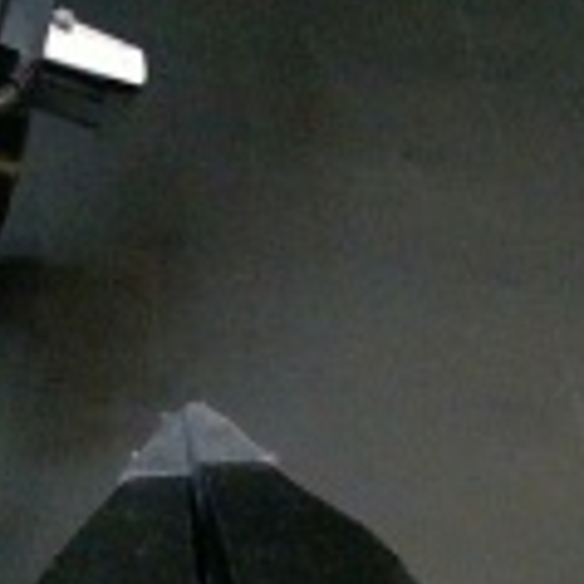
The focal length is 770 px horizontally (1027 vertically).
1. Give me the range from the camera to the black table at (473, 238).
464 millimeters
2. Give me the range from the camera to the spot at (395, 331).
414 millimeters
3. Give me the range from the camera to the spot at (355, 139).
491 millimeters
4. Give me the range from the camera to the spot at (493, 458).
385 millimeters
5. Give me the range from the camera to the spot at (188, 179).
444 millimeters
